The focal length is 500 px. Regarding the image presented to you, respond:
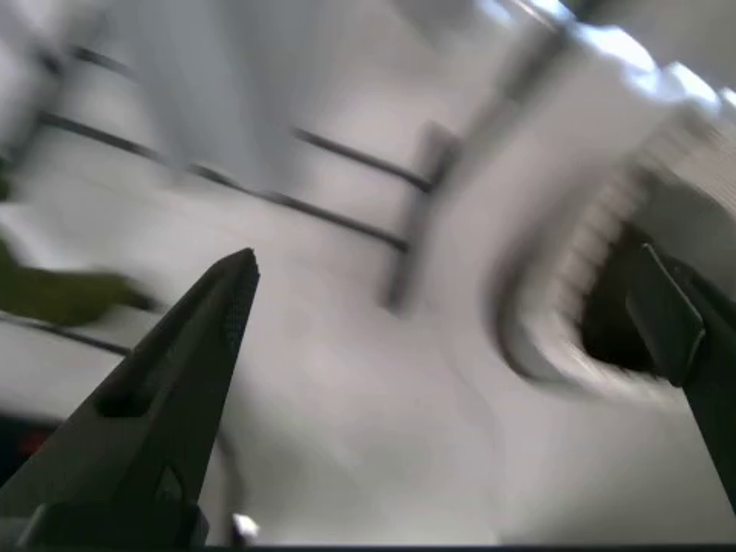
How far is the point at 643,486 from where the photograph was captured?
98.3cm

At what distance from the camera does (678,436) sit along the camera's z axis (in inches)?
40.15

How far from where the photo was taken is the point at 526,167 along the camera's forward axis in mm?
1095

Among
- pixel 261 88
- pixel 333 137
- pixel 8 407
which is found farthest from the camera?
pixel 333 137

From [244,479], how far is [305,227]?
0.47 m

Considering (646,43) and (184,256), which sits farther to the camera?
(646,43)

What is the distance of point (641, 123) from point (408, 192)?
2.121 feet

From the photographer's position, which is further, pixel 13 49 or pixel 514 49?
pixel 514 49

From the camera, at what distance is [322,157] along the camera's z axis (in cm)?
101.5

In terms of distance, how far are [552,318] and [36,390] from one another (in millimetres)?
818

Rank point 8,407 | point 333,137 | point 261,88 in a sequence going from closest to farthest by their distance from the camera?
point 261,88, point 8,407, point 333,137

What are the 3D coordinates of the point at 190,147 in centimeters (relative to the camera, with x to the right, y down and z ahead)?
(-22.3, -16.3, 64.9)

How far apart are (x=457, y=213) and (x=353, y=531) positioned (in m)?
0.64

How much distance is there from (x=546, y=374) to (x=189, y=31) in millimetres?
664

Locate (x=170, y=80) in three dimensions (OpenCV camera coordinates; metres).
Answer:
(-0.198, -0.198, 0.516)

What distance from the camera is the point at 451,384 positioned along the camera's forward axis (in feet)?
3.17

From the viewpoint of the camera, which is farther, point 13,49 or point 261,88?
point 13,49

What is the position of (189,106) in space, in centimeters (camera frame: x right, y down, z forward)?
(-19.4, -18.6, 55.9)

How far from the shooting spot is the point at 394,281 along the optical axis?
98.7 cm

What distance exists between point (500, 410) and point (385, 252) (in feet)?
1.28

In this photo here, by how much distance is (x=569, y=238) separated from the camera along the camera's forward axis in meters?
0.69

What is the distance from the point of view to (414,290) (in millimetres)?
993

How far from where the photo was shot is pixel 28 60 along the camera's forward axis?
3.154ft
